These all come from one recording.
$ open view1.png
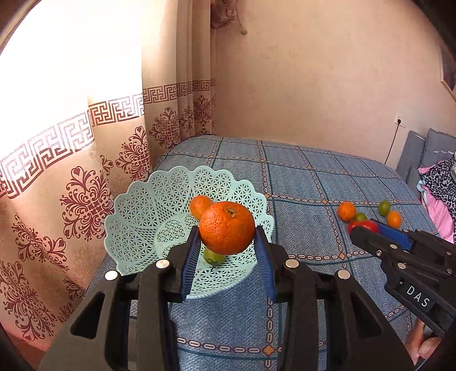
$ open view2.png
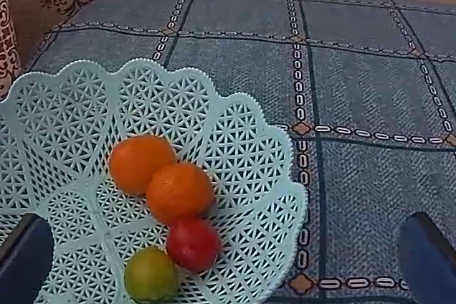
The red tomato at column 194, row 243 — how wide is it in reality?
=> 1.1 inches.
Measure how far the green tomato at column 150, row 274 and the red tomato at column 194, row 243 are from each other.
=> 1.1 inches.
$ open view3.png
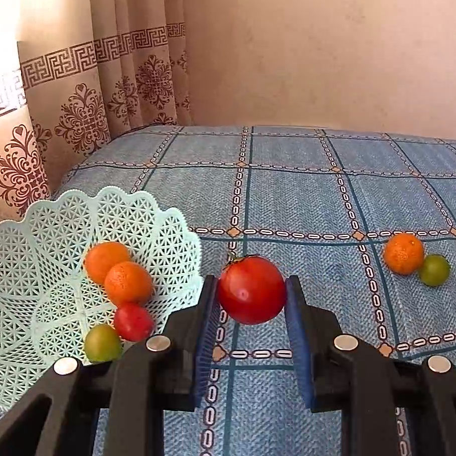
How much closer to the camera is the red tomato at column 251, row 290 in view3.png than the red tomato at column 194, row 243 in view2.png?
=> 4.1 inches.
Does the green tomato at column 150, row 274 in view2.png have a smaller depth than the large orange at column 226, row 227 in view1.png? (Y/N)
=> N.
